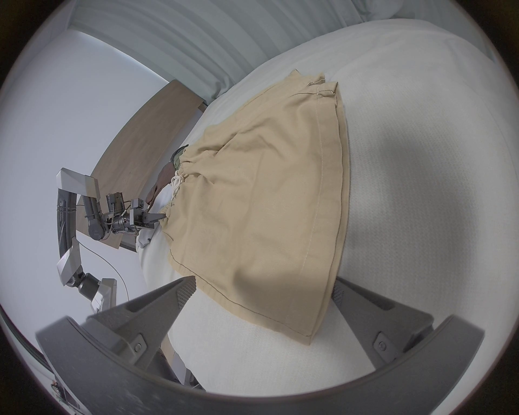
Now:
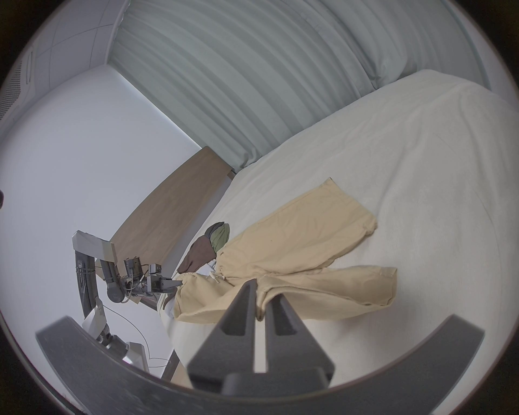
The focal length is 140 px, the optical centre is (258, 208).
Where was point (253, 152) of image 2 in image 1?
[226, 81]
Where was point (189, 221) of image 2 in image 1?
[159, 157]
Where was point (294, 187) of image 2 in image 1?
[255, 92]
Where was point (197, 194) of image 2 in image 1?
[166, 129]
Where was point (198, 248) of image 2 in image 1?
[163, 174]
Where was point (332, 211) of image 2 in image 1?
[282, 90]
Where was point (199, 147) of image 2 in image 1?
[167, 81]
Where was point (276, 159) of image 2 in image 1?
[247, 81]
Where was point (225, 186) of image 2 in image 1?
[197, 119]
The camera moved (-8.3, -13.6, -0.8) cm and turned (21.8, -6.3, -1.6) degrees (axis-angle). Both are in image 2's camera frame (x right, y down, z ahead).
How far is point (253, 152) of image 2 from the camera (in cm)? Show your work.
Same point in image 1: (226, 81)
Lens distortion: too large to triangulate
Depth by eye: about 132.3 cm
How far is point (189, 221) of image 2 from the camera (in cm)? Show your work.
Same point in image 1: (159, 157)
Lens distortion: too large to triangulate
Depth by eye: about 106.5 cm
